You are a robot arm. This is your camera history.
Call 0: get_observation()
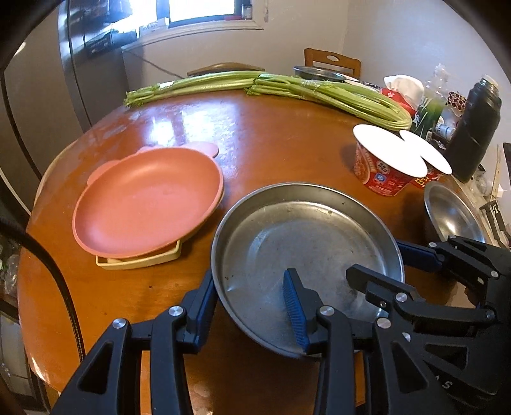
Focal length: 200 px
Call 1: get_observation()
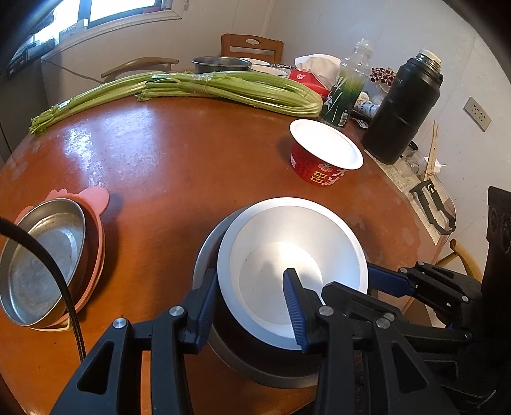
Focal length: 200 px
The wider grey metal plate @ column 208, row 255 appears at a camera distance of 0.128 m.
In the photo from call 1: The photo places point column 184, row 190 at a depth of 0.209 m.
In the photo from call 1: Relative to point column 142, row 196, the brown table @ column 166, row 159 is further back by 0.038 m.
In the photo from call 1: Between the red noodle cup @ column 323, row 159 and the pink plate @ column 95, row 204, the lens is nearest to the pink plate.
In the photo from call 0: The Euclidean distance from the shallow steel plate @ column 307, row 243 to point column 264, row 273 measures 0.044 m.
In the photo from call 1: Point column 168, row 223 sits 0.184 m from the camera.
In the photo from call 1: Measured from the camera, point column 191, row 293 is 0.093 m away.
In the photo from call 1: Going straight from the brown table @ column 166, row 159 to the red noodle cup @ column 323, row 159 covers 0.196 m.
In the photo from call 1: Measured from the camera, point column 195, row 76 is 0.314 m away.
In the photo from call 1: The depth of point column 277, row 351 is 0.101 m.
